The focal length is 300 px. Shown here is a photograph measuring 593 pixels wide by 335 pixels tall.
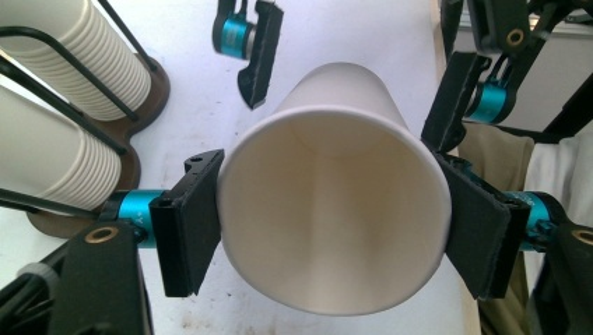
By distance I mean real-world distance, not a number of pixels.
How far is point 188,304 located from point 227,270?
0.041m

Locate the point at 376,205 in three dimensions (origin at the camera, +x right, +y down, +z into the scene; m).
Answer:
(0.031, 0.015, 0.117)

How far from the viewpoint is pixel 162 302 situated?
24.7 centimetres

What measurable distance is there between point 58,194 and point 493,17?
0.293 meters

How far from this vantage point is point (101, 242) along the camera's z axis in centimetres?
6.4

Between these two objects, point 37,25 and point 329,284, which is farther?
point 37,25

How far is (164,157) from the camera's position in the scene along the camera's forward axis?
30.1cm

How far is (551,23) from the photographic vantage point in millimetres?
105

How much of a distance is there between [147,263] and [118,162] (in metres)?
0.099

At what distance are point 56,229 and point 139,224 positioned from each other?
0.262 metres

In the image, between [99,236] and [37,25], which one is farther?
[37,25]

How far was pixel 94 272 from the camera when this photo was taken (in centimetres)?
5.5

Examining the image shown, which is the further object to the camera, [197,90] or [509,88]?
[197,90]

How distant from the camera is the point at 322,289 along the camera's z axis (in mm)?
98

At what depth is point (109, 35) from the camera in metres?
0.261

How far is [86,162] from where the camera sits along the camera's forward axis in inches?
9.68

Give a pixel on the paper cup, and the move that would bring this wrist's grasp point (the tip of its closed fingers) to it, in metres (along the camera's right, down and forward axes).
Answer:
[334, 189], offset (0.008, 0.003, 0.028)

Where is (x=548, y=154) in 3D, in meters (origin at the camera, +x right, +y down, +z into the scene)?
(0.292, -0.016, 0.348)
